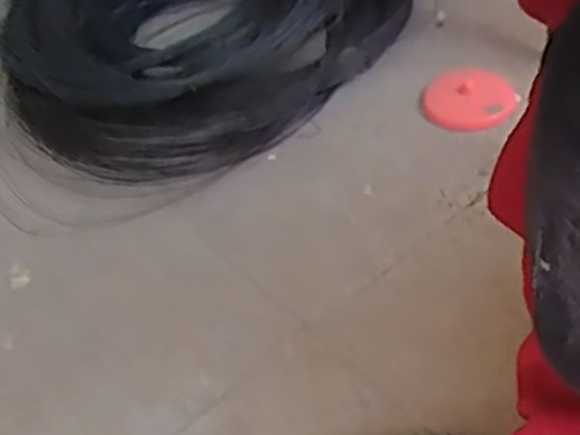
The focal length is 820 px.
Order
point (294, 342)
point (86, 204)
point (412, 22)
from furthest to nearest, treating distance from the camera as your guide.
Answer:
point (412, 22) > point (86, 204) > point (294, 342)

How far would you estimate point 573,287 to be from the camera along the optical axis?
0.138 metres

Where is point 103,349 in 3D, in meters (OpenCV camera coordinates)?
(-0.119, 0.085, 0.557)

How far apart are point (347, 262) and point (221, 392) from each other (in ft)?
0.407

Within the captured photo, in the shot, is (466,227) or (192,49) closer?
(466,227)

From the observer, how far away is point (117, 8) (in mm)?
772

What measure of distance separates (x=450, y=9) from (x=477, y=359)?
0.395 metres

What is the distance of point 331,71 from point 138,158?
171 mm

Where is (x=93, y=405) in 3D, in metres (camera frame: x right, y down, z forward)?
(-0.119, 0.116, 0.532)

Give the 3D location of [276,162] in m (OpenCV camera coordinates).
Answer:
(-0.010, -0.044, 0.654)

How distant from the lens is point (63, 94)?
2.274ft

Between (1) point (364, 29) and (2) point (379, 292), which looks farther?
(1) point (364, 29)

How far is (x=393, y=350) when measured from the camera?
51.8 centimetres

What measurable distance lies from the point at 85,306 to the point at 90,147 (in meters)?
0.133

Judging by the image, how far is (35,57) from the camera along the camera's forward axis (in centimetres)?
72.5

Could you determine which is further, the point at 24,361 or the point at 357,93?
the point at 357,93

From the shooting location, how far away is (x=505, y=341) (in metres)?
0.501

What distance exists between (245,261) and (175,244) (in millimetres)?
53

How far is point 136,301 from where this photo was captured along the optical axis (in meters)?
0.575

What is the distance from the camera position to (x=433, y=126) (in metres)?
0.653

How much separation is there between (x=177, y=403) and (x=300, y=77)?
283 mm

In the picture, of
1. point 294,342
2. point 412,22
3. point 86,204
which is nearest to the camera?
point 294,342

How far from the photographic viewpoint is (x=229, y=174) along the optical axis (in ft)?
2.092
